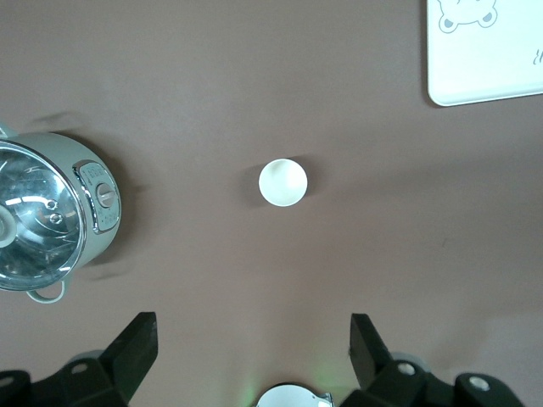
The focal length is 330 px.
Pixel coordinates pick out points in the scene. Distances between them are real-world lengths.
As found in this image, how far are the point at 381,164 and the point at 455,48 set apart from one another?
222mm

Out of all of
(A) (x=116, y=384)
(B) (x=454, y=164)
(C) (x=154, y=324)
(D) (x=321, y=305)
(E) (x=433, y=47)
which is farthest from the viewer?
(D) (x=321, y=305)

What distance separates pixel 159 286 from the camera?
670 millimetres

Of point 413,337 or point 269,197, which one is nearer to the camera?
point 269,197

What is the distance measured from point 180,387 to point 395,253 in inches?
21.81

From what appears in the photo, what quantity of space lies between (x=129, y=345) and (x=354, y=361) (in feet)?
0.304

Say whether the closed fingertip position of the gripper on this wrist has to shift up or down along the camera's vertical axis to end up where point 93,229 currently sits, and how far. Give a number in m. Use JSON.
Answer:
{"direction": "up", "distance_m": 0.027}

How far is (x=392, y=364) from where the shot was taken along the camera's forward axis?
0.109 meters

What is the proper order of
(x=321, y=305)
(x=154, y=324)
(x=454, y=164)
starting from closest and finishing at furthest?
1. (x=154, y=324)
2. (x=454, y=164)
3. (x=321, y=305)

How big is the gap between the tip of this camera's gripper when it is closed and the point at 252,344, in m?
0.585

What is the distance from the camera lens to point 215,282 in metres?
0.666

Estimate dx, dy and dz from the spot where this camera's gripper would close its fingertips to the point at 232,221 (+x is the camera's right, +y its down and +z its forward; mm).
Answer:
(-71, -34, 468)

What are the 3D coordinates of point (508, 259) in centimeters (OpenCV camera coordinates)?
(46.3, 10.2, 64.3)

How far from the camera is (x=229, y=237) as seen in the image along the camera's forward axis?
0.641 metres

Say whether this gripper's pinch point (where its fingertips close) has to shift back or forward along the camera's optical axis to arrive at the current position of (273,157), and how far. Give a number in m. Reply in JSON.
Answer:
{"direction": "forward", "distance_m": 0.436}

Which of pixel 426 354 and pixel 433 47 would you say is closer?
pixel 433 47

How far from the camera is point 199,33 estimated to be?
55.0 cm

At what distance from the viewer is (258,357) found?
27.91 inches

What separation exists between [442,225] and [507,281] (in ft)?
0.612

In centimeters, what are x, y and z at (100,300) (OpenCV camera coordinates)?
(-36.2, 19.5, 68.0)

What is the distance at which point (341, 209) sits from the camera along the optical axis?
623 mm

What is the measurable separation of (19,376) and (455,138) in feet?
2.147

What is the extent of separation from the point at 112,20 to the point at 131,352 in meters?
0.601

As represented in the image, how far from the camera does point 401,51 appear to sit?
21.70 inches

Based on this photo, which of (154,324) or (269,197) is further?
(269,197)

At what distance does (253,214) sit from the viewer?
628mm

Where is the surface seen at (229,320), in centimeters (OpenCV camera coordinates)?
(-9.4, 23.6, 68.7)
